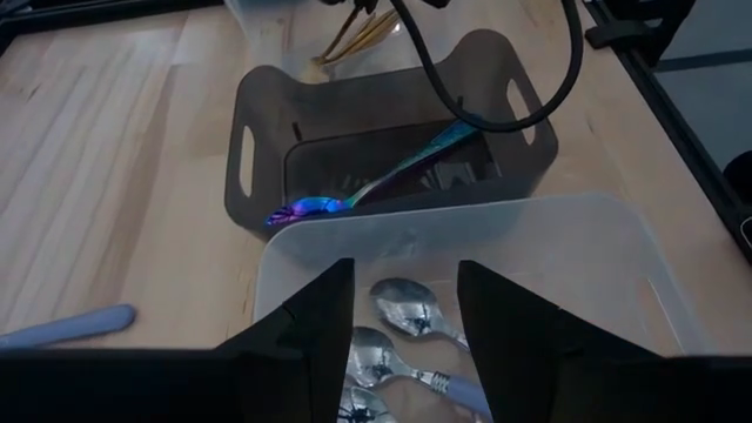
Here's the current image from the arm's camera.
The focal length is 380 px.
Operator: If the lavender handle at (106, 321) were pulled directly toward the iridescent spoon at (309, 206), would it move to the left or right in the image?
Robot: right
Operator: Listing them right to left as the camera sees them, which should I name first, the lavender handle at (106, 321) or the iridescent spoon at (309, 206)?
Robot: the iridescent spoon
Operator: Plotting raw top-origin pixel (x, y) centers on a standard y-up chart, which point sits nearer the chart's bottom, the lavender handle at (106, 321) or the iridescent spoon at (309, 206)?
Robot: the iridescent spoon
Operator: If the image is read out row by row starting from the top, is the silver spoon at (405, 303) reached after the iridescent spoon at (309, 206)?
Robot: yes
